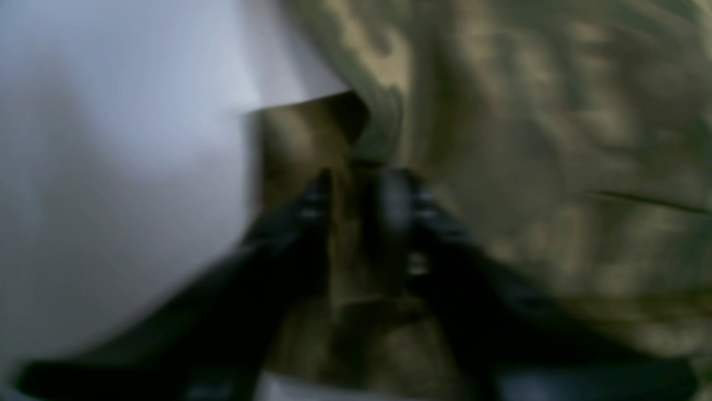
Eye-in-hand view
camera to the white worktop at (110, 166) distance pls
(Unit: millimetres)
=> Approximately 175mm.
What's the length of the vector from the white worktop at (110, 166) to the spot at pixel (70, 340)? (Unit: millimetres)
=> I get 115mm.
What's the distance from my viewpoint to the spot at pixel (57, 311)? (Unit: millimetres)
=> Roughly 188mm from the viewpoint.
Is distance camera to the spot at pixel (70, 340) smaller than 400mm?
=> Yes.
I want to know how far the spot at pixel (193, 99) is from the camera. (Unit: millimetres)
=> The camera is 161mm from the spot at pixel (193, 99).
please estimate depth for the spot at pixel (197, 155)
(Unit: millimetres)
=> Looks like 163mm.
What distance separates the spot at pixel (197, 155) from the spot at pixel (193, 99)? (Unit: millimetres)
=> The distance is about 29mm.
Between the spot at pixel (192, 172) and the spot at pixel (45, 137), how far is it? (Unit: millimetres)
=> It's about 105mm.
